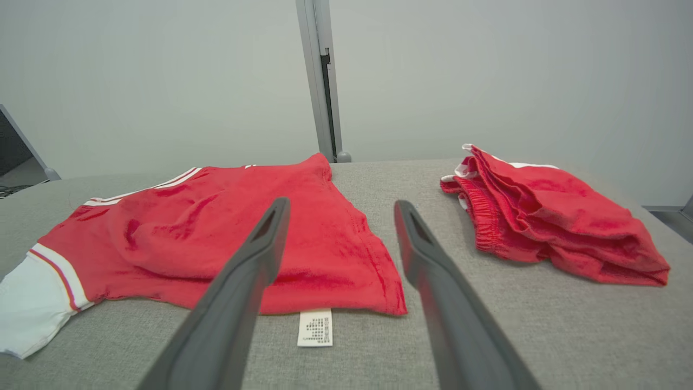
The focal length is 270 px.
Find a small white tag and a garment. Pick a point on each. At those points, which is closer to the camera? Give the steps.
Small white tag: at (316, 318), depth ≈ 20.2 cm
Garment: at (145, 242), depth ≈ 23.8 cm
Compare the depths: 20.2 < 23.8
Answer: small white tag
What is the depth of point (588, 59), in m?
0.529
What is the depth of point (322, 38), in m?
0.572
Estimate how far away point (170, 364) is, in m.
0.050
